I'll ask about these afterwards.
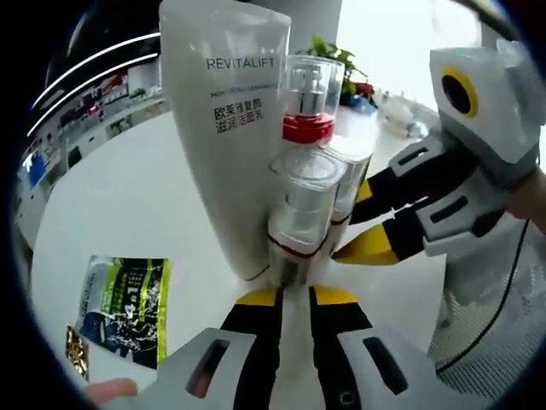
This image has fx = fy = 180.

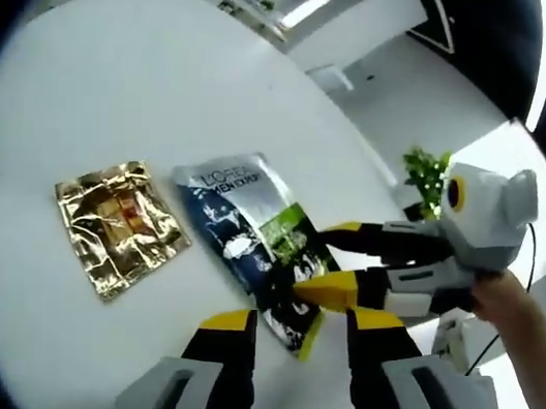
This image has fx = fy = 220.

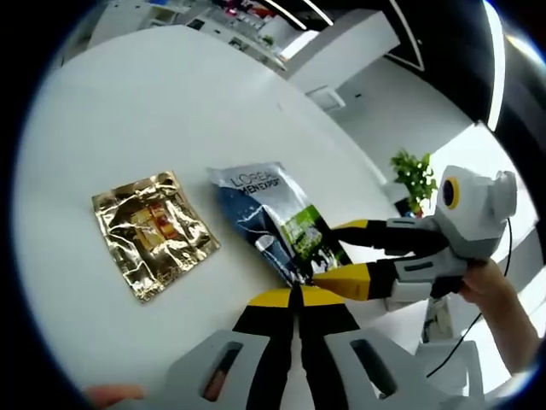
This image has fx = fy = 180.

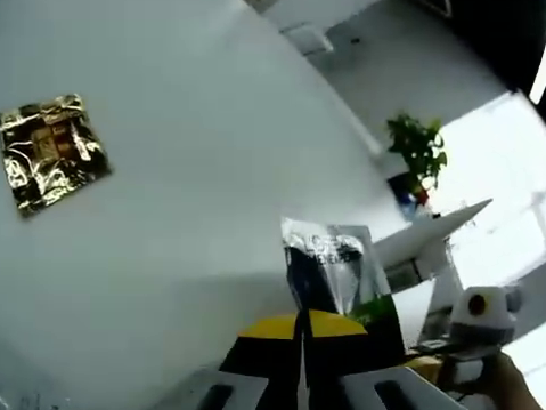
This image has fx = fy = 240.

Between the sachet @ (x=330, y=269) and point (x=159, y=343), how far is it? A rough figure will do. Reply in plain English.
My estimate is 11 cm.

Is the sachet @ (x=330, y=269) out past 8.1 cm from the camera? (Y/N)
Y

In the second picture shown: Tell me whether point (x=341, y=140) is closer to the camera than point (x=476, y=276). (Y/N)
N

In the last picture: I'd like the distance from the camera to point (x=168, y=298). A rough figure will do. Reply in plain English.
Point (x=168, y=298) sits about 11 cm away.

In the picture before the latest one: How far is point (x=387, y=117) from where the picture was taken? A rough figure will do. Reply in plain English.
Looks like 232 cm.

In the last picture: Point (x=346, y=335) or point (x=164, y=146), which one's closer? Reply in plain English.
Going with point (x=346, y=335).

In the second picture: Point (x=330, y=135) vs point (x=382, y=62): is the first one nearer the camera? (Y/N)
Y

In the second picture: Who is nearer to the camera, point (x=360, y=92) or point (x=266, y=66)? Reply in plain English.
Pretty sure it's point (x=266, y=66).

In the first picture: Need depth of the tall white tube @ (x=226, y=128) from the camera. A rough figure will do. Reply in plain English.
The depth is 5 cm.

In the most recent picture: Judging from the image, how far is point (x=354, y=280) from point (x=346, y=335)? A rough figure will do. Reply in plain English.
It's about 9 cm.

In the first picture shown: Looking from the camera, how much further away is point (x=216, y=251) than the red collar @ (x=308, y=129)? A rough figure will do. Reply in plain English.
It's 9 cm deeper.

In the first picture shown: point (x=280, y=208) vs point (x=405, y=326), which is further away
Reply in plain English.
point (x=405, y=326)

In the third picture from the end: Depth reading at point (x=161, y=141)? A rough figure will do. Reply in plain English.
That's 14 cm.

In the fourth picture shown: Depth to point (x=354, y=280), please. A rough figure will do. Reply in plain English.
That's 16 cm.

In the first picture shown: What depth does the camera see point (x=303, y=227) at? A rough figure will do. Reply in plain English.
The camera is 8 cm from point (x=303, y=227).

